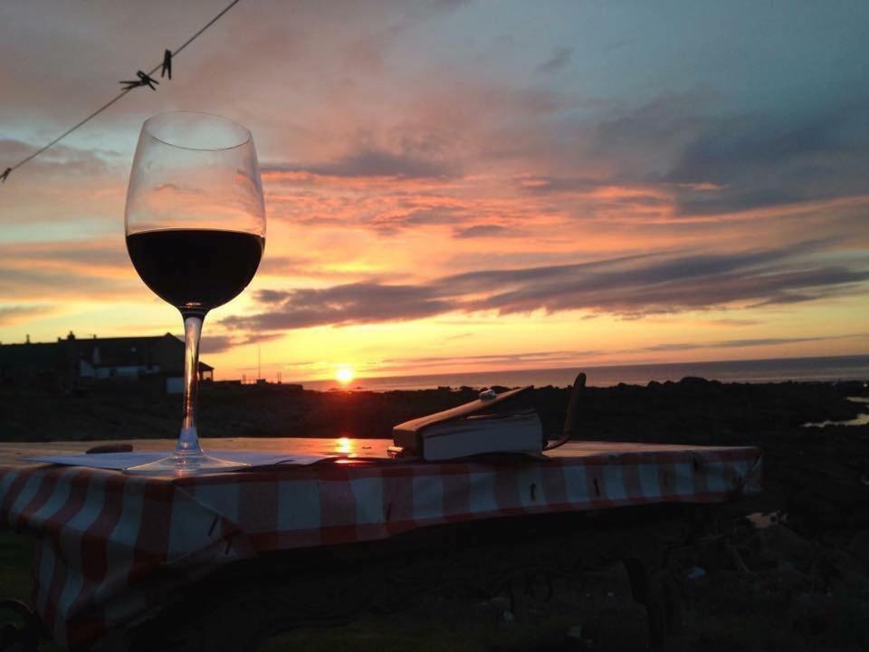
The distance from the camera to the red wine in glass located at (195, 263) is 71.5 cm.
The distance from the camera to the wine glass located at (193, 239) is 71.3 cm.
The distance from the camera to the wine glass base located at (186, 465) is 67.0 cm.
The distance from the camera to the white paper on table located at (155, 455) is 78.7 cm.
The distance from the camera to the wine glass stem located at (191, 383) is 68.2 cm.
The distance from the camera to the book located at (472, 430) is 73.4 cm.
